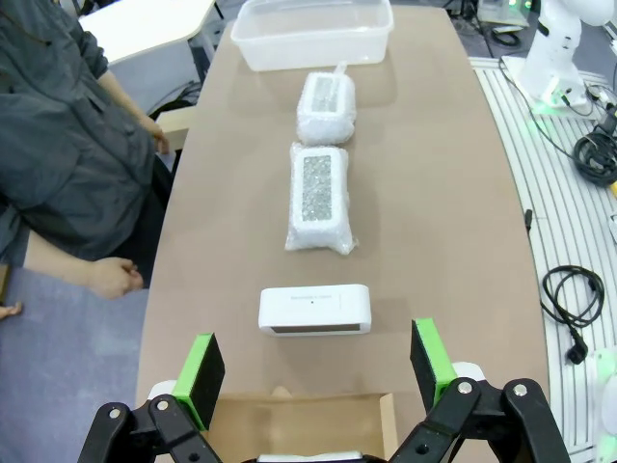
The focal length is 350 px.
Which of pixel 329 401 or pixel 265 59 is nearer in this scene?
pixel 329 401

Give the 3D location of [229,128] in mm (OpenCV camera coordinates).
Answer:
(-157, -209, 643)

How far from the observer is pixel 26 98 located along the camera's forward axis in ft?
1.345

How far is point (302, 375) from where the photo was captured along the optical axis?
43.9cm

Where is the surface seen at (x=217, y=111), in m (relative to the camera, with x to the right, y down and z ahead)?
(-0.193, -0.257, 0.671)

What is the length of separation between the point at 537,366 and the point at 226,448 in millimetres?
444

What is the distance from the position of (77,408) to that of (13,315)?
849mm

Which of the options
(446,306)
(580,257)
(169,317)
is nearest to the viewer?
(446,306)

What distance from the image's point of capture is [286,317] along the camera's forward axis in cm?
40.1

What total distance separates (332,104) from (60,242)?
0.611 meters

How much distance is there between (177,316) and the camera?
1.624 feet

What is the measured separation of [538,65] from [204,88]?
0.819 metres

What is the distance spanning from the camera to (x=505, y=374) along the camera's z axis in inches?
15.72

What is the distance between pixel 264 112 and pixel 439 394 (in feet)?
2.087

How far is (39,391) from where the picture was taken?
1383 millimetres

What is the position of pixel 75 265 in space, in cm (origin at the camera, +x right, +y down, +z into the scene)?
(-44.8, 5.5, 56.0)

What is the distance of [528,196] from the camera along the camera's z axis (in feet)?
2.117

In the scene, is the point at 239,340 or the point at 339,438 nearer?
the point at 339,438

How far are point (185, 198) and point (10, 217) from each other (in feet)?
1.097

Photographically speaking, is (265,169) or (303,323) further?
(265,169)

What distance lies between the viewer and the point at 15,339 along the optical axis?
1530mm

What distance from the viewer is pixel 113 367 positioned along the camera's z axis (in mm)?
1402

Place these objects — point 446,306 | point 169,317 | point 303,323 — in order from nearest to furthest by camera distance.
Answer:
point 303,323 < point 446,306 < point 169,317
